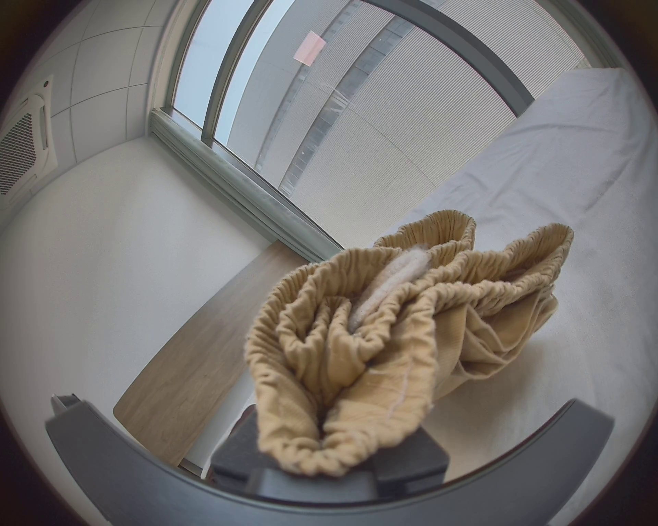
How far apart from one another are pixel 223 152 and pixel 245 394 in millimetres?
1713

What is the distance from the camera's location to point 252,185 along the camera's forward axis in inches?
44.25

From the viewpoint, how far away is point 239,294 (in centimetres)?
97.2

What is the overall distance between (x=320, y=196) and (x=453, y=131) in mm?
886

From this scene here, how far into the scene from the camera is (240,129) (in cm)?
109.2

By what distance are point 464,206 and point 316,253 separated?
96.7 cm

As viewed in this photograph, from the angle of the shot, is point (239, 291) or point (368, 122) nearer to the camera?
point (368, 122)

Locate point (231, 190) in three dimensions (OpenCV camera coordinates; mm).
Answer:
(-724, -545, 1171)

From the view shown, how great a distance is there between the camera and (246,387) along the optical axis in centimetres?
73.3

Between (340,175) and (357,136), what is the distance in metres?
0.255

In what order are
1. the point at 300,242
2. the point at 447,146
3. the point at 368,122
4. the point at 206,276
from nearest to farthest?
1. the point at 447,146
2. the point at 368,122
3. the point at 206,276
4. the point at 300,242

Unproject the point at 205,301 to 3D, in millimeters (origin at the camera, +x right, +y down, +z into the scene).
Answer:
(-712, 219, 893)

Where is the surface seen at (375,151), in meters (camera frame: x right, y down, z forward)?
(0.259, -0.620, 0.868)

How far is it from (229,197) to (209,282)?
0.676 meters

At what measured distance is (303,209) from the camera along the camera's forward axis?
1.285m

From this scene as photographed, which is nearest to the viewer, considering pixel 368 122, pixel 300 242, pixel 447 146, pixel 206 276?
pixel 447 146

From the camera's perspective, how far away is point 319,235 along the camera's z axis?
120.0cm

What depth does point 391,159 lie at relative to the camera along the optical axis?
85.4cm

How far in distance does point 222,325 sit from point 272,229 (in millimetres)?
731

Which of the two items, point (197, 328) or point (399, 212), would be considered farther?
point (399, 212)

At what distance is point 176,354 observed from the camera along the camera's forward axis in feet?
2.088

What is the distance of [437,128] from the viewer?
0.665 metres
